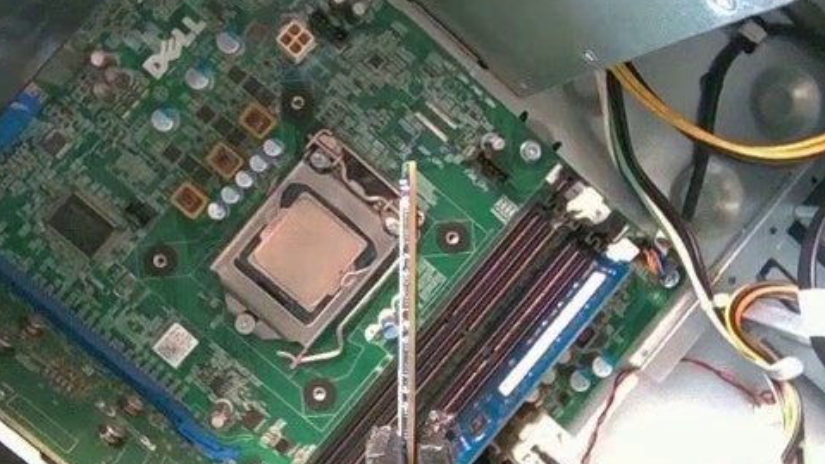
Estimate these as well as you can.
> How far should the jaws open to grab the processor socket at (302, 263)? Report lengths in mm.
67 mm
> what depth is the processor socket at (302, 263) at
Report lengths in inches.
9.6 in
